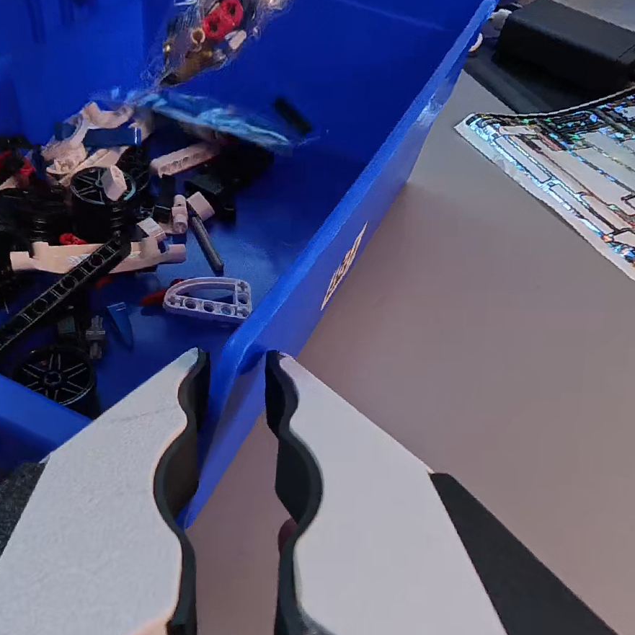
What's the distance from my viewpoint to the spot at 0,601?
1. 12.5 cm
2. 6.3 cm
2.

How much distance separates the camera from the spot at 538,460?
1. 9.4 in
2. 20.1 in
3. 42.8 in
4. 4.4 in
1.

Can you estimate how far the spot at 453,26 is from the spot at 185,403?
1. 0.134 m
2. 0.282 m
2.

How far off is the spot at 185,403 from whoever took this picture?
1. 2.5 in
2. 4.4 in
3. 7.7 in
2.

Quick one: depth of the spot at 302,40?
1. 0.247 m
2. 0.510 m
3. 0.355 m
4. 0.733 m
3.

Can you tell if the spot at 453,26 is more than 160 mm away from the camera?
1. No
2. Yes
2.

